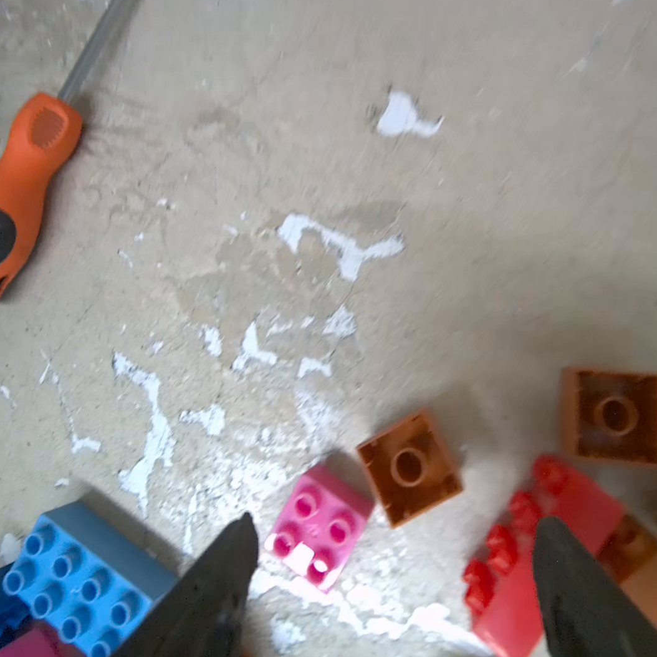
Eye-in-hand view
Is the blue brick near 88,581 placed to the left of the hand? Return a boolean. -> true
To reach the blue brick near 88,581, which way would the pink brick near 312,540 need to slide across the image, right or left? -> left
